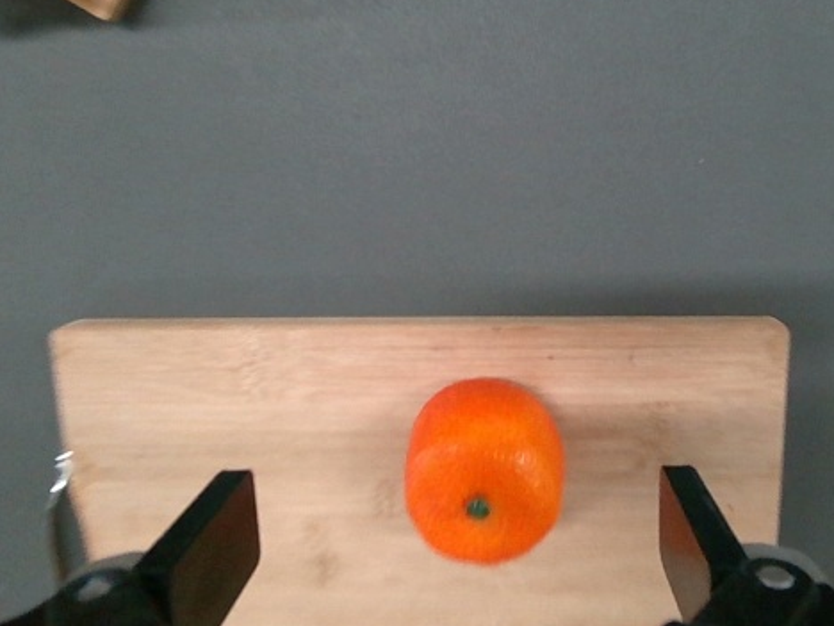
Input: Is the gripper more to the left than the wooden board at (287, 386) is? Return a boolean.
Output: False
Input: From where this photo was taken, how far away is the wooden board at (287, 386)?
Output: 31.3 cm, roughly.
